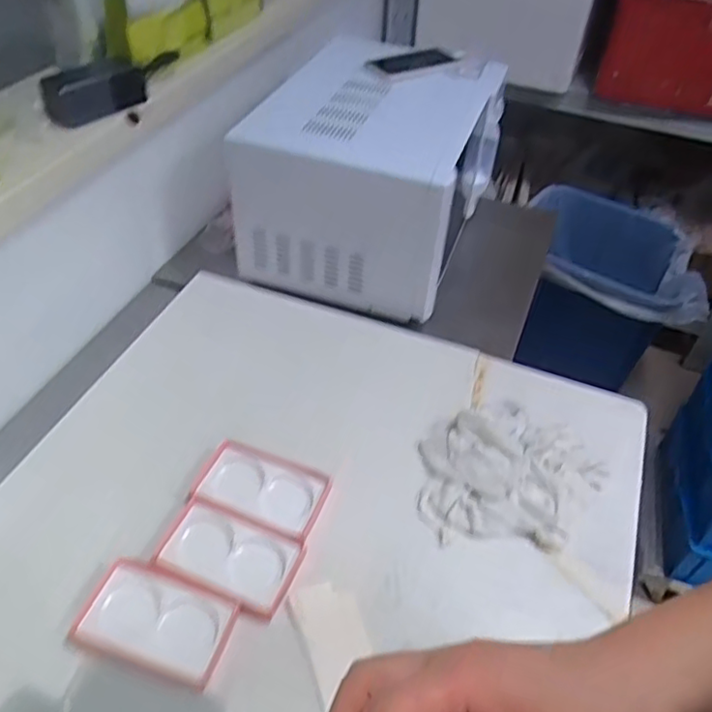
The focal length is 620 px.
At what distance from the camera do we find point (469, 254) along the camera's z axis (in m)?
1.360

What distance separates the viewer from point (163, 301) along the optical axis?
1.005 metres

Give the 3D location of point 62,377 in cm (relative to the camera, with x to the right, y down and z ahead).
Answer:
(-44.8, 3.3, 95.3)

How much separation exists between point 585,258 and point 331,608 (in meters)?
1.127

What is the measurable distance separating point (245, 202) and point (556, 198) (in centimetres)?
100.8

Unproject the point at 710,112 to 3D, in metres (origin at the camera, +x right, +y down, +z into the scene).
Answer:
(0.789, -0.541, 1.390)

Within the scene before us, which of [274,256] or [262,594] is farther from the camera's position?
[274,256]

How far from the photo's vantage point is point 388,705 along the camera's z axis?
27.6cm

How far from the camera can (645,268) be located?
161.0 cm

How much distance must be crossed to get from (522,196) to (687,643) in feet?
6.100

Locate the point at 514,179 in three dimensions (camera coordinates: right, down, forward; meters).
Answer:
(0.482, -0.538, 1.903)

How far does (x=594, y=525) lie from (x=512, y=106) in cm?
117.9

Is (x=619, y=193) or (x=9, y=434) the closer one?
(x=9, y=434)

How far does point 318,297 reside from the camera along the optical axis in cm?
99.0

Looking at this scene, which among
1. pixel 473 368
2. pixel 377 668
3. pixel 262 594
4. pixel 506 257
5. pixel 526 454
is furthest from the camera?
pixel 506 257

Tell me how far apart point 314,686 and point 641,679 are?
39.7 cm

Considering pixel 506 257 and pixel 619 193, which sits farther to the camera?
pixel 619 193

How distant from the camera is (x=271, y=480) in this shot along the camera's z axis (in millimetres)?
727

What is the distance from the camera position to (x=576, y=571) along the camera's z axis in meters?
0.682

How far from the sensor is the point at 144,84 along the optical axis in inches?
32.87

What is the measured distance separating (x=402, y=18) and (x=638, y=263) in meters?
0.830

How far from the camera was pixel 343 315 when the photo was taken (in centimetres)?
94.7

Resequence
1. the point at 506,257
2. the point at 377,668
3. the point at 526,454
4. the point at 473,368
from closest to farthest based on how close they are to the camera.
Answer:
the point at 377,668, the point at 526,454, the point at 473,368, the point at 506,257
